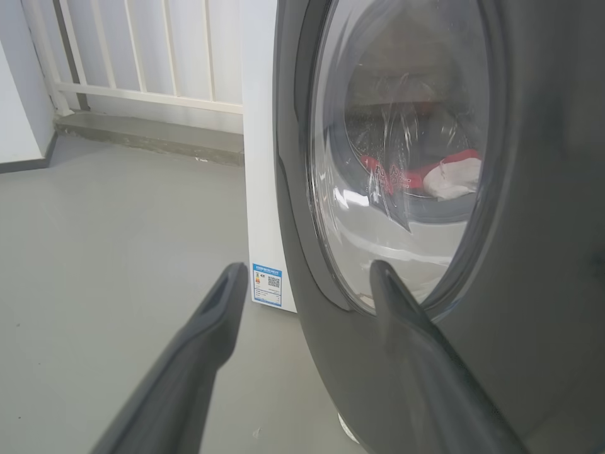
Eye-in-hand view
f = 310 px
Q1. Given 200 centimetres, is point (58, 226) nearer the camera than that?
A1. yep

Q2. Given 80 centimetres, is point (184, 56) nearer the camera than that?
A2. nope

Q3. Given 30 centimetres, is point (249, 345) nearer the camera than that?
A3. nope

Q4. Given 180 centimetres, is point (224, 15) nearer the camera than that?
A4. yep

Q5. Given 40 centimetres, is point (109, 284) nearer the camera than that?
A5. nope

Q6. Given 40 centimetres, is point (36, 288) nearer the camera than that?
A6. nope

